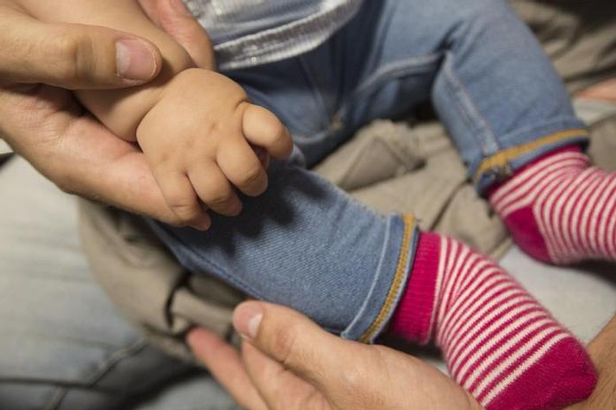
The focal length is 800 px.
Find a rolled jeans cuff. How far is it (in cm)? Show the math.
Location: (386, 280)
Endpoints: (362, 341), (411, 216)
Size in the image = sqrt((411 - 362)**2 + (341 - 216)**2) = 134 px
Real size ~ 5.4 cm
Depth = focal length * real size / size in the image = 800 * 5.4 / 134 = 32.2 cm
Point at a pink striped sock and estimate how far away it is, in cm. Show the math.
Location: (491, 333)
Endpoints: (414, 264), (572, 403)
Size in the image = sqrt((572 - 414)**2 + (403 - 264)**2) = 210 px
Real size ~ 7.9 cm
Depth = focal length * real size / size in the image = 800 * 7.9 / 210 = 30.1 cm
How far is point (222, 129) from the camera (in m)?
0.27
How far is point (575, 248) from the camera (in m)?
0.33
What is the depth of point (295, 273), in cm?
31.4
